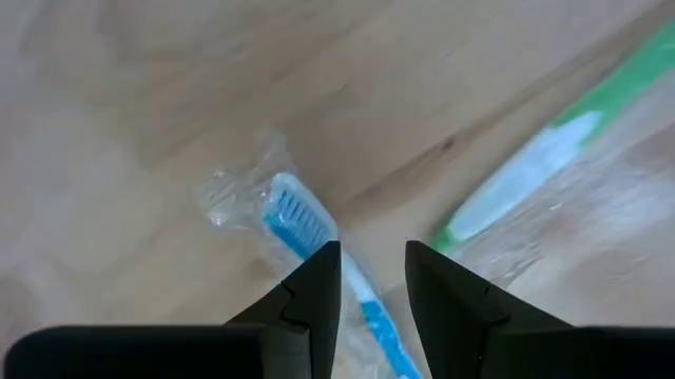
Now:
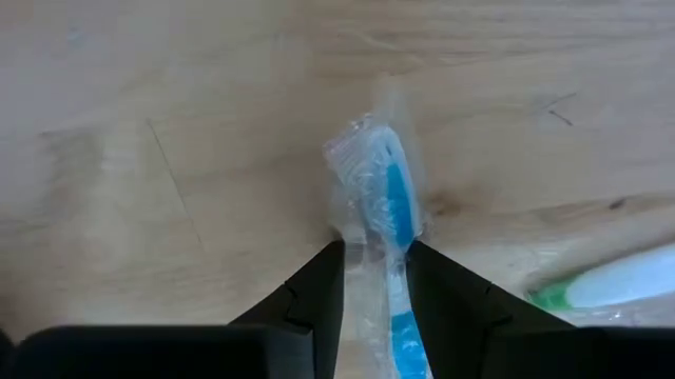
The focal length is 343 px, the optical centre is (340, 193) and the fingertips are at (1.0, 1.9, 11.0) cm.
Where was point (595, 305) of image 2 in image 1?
[474, 233]
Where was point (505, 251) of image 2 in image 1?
[389, 217]
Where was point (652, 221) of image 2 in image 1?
[486, 145]
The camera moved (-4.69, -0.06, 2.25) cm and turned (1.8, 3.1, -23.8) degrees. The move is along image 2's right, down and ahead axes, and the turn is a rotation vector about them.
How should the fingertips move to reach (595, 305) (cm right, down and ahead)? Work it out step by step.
In image 1: (474, 233)
Lens distortion: small
Corrected for the turn = (474, 233) rotated by (-1.8, -3.1, 23.8) degrees = (425, 289)
Disparity in x = 425 - 595 = -170 px
Pixels from centre = 425 - 340 = 85 px
Depth = (focal length · move right - pixels from centre · move ahead) / disparity = (343 · (-4.69) - 85 · 2.25) / (-170) = (-1608.67 - 191.25) / (-170) = -1799.92 / (-170) = 10.6 cm
Right of the camera = (x - centre x) · depth / focal length = (595 - 340) · 10.6 / 343 = 7.9 cm
Down from the camera = (y - centre y) · depth / focal length = (305 - 193) · 10.6 / 343 = 3.5 cm
From the fingertips = (right, down, depth) - fingertips = (7.9, 3.5, 10.6) - (1.0, 1.9, 11.0) = (6.9, 1.6, -0.4) cm
Between the fingers? no
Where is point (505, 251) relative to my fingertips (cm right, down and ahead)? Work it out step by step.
In image 1: (389, 217)
Lens distortion: small
Corrected for the turn = (389, 217) rotated by (-1.8, -3.1, 23.8) degrees = (355, 241)
Disparity in x = 355 - 505 = -150 px
Pixels from centre = 355 - 340 = 15 px
Depth = (focal length · move right - pixels from centre · move ahead) / disparity = (343 · (-4.69) - 15 · 2.25) / (-150) = (-1608.67 - 33.75) / (-150) = -1642.42 / (-150) = 10.9 cm
Right of the camera = (x - centre x) · depth / focal length = (505 - 340) · 10.9 / 343 = 5.2 cm
Down from the camera = (y - centre y) · depth / focal length = (251 - 193) · 10.9 / 343 = 1.8 cm
From the fingertips = (right, down, depth) - fingertips = (5.2, 1.8, 10.9) - (1.0, 1.9, 11.0) = (4.2, -0.1, -0.1) cm
Between the fingers? maybe
